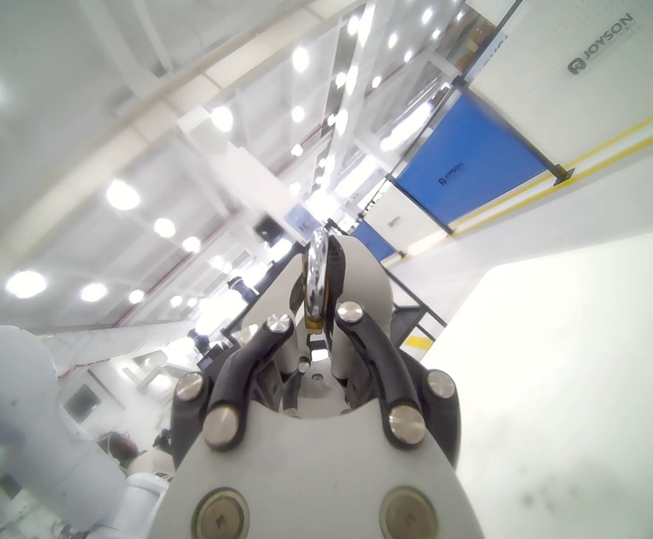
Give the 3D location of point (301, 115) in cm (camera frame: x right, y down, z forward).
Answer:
(-40.2, -265.9, 450.7)

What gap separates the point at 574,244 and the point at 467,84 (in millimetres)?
1442

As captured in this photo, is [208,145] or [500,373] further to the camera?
[208,145]

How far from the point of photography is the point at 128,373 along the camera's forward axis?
460.9 cm

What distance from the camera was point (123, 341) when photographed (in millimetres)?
4580

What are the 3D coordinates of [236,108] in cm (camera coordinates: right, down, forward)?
(-122.7, -213.4, 341.8)

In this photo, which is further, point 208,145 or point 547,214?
point 208,145

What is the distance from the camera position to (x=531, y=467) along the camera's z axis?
247 mm

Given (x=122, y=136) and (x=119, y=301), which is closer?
(x=122, y=136)

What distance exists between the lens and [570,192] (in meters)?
1.61

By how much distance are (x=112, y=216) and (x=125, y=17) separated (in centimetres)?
230.9

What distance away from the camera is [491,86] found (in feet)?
5.75

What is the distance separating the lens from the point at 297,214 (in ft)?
11.72

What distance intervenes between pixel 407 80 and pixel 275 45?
3575 mm

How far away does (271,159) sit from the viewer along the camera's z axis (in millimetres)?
4758

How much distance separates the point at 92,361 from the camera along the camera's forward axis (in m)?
3.89

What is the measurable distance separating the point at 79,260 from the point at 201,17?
11.317ft

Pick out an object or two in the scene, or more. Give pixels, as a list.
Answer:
- lock (317, 287)
